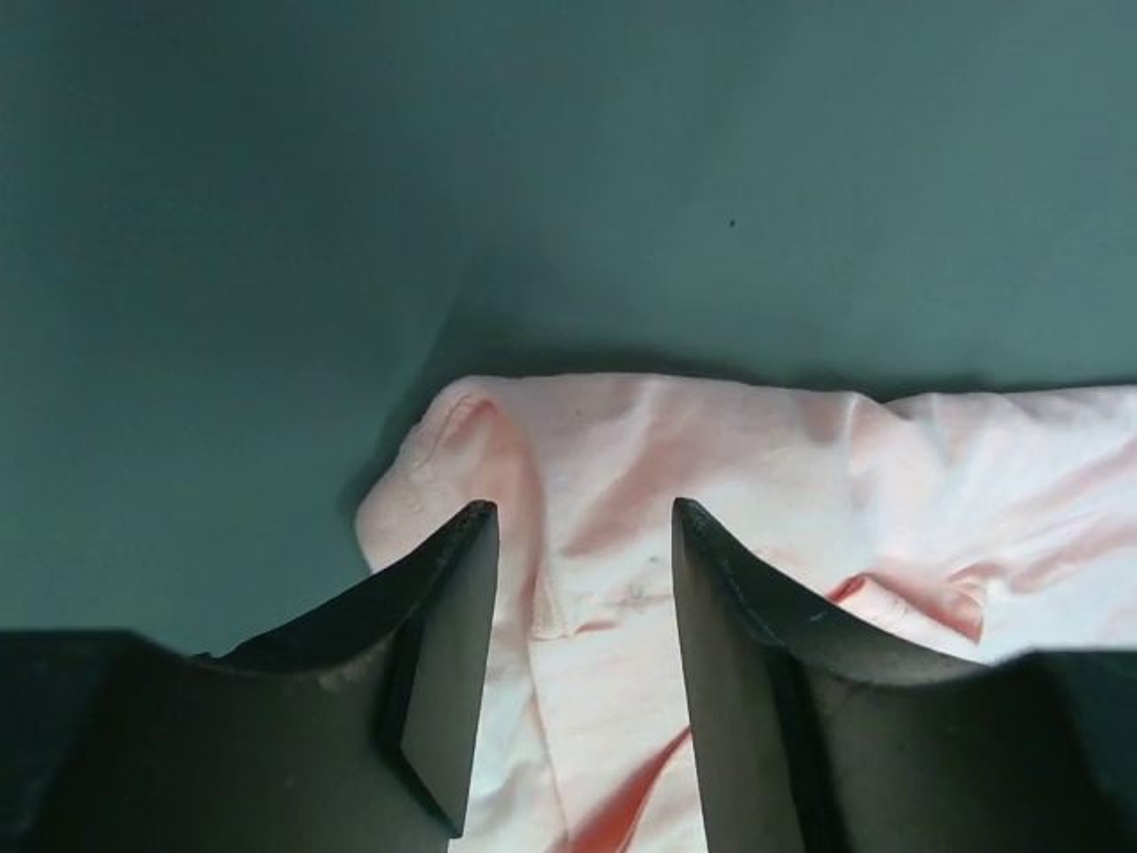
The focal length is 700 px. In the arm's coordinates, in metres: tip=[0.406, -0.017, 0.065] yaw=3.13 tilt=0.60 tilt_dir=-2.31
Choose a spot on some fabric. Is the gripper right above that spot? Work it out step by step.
Fabric: at (969, 523)
Going straight down, the gripper lands at: (526, 449)
Error right in the image: about 0.194 m
Error up in the image: about -0.079 m
Image right, in the arm's axes = (cos(yaw), sin(yaw)) = (cos(3.13), sin(3.13)) = (-1.000, 0.012)
Image up, in the arm's axes = (-sin(yaw), cos(yaw)) = (-0.012, -1.000)
Move = error right * image right + error up * image up = 0.194 * (-1.000, 0.012) + (-0.079) * (-0.012, -1.000) = (-0.193, 0.081) m
Goal = tip + move = (0.406, -0.017) + (-0.193, 0.081) = (0.213, 0.064) m
Distance to move = sqrt((-0.193)^2 + 0.081^2) = 0.209 m
Lined up (within 0.02 m)? 0.209 >= 0.02, so no
